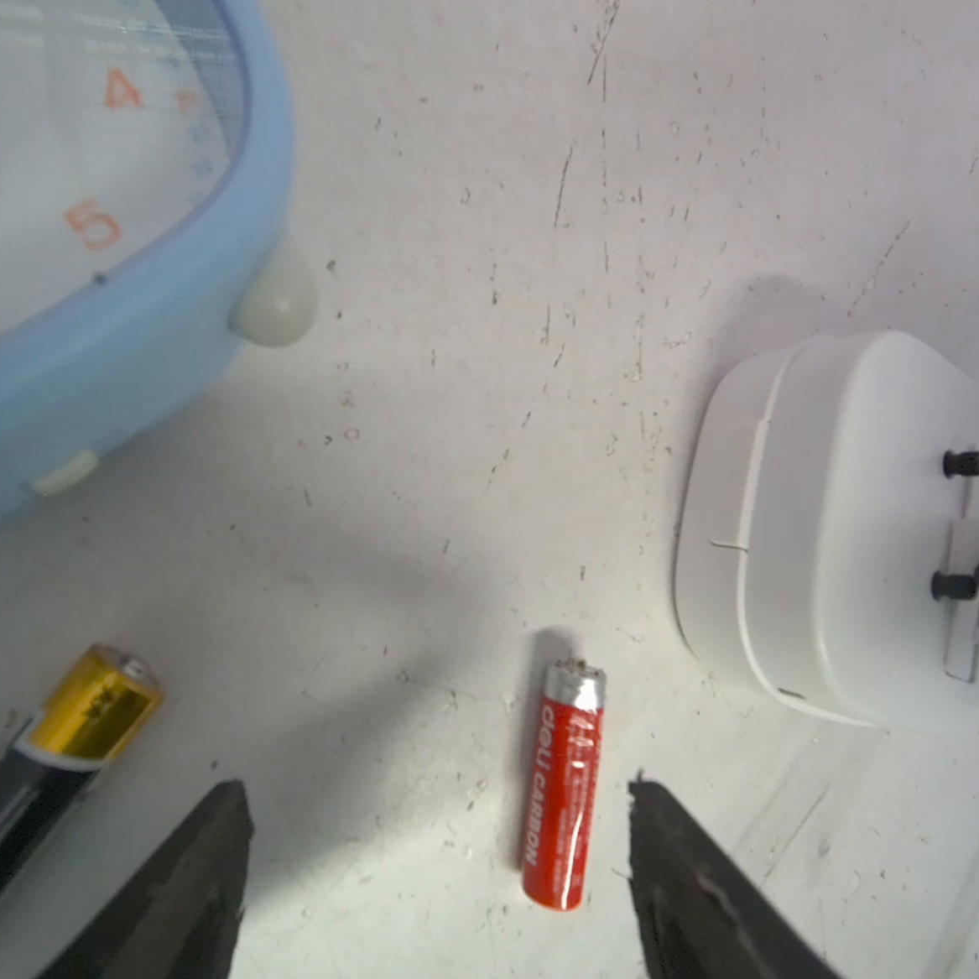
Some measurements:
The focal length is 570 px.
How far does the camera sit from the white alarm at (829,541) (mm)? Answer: 121 mm
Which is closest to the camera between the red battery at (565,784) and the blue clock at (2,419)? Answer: The blue clock
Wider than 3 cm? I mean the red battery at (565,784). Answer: No
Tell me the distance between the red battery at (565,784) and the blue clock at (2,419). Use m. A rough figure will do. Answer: 0.12 m
